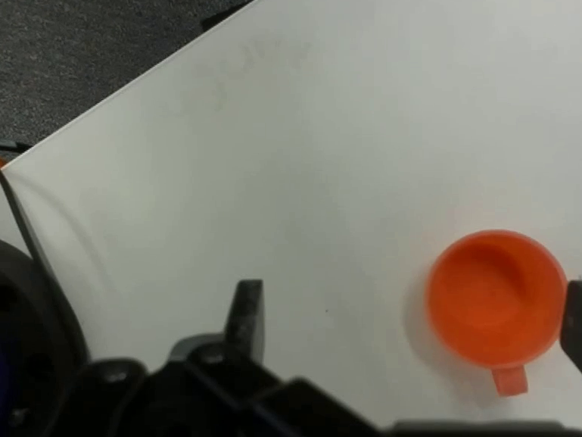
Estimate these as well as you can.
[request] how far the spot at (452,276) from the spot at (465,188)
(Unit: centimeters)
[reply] 4.2
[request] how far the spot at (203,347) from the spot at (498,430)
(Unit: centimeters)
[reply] 5.9
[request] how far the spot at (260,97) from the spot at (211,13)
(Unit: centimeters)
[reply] 82.4
